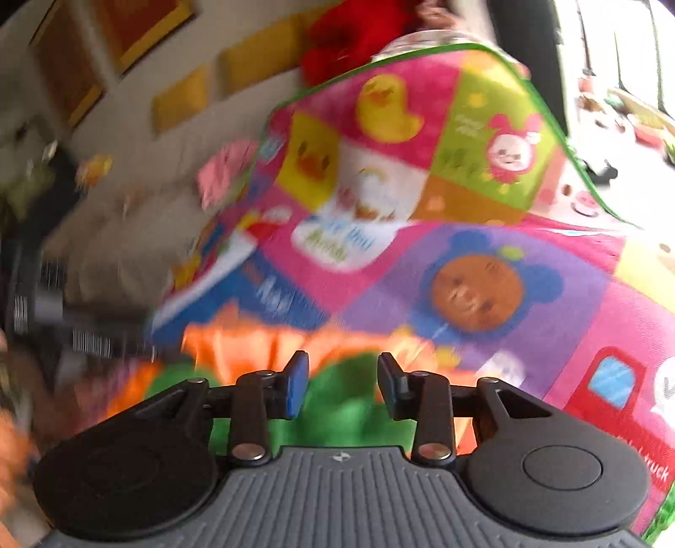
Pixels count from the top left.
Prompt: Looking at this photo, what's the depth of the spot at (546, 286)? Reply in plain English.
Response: The spot at (546, 286) lies at roughly 23.2 cm from the camera.

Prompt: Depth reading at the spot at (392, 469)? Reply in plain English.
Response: The distance between the lens and the spot at (392, 469) is 4.9 cm.

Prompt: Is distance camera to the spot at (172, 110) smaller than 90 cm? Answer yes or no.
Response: No

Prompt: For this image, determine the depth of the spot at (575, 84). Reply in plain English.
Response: The camera depth at the spot at (575, 84) is 78.7 cm.

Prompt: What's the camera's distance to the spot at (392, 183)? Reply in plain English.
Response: The camera is separated from the spot at (392, 183) by 54.8 cm.

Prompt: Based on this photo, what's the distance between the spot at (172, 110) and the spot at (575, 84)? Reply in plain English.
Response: Straight-line distance, the spot at (172, 110) to the spot at (575, 84): 189.2 cm.

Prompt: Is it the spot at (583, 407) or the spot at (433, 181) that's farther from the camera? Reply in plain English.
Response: Comparing the spot at (583, 407) with the spot at (433, 181), the object at greater depth is the spot at (433, 181).

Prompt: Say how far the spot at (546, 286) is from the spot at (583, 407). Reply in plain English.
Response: The segment joining the spot at (546, 286) and the spot at (583, 407) has a length of 11.3 cm.

